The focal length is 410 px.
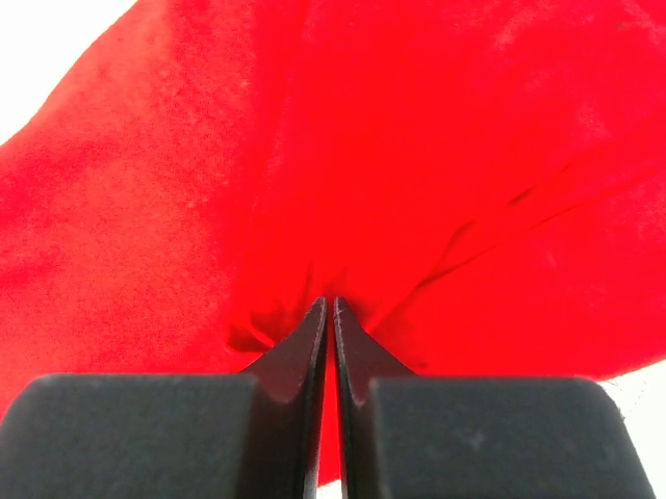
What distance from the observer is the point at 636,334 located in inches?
5.88

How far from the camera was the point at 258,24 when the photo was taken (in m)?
0.14

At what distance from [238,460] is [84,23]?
18.1 centimetres

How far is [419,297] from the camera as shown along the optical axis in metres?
0.16

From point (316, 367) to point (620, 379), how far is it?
0.454ft

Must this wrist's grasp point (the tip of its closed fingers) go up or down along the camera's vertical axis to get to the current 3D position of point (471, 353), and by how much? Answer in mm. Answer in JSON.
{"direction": "down", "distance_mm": 20}

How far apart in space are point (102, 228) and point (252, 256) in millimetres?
67

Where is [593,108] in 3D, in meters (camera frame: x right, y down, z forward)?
(0.085, -0.047, 0.132)

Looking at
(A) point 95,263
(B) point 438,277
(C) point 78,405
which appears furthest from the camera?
(A) point 95,263

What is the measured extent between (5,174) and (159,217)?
0.06m

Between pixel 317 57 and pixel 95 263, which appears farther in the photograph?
pixel 95 263

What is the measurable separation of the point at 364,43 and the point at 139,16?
0.267 feet

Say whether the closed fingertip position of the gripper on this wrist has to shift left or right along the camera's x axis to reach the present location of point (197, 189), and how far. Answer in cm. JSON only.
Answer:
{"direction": "left", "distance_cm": 5.1}

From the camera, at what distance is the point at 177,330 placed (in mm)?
175

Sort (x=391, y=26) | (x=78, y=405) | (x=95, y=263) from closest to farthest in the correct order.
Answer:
1. (x=78, y=405)
2. (x=391, y=26)
3. (x=95, y=263)

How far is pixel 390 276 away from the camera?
0.15m

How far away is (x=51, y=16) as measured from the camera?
0.15 m

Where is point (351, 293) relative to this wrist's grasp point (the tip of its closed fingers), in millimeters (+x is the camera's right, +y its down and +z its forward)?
(8, -4, 6)

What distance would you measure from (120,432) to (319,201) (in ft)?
0.40

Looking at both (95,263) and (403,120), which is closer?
(403,120)

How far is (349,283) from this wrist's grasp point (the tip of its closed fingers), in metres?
0.01

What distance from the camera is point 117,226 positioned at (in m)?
0.17

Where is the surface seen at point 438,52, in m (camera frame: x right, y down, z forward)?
(0.035, -0.067, 0.135)

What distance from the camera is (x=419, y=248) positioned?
147 millimetres

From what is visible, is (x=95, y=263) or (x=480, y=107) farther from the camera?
(x=95, y=263)

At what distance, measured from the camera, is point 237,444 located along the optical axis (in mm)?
32

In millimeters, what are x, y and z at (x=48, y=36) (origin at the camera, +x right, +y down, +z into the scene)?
(-110, -84, 156)
